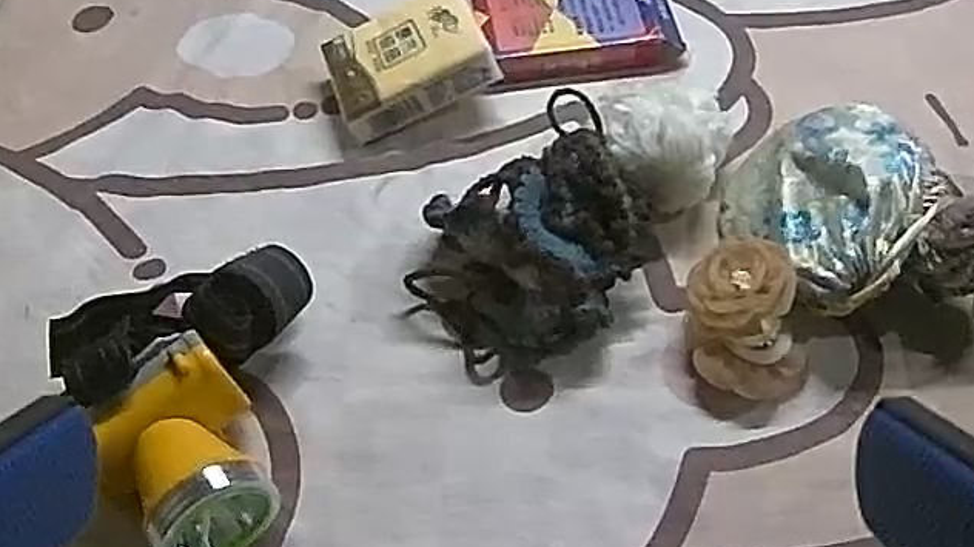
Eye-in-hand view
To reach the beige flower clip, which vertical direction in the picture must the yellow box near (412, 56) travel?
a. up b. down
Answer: b
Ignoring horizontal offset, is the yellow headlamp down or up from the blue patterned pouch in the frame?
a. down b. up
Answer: a
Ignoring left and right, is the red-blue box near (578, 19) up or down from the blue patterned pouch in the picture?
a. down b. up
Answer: b
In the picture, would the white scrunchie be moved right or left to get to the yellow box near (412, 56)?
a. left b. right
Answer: a
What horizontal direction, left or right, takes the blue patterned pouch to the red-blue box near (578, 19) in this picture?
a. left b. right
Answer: a
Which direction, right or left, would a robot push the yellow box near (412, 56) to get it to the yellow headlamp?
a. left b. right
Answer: a
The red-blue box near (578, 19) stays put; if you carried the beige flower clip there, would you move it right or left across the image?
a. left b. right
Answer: a
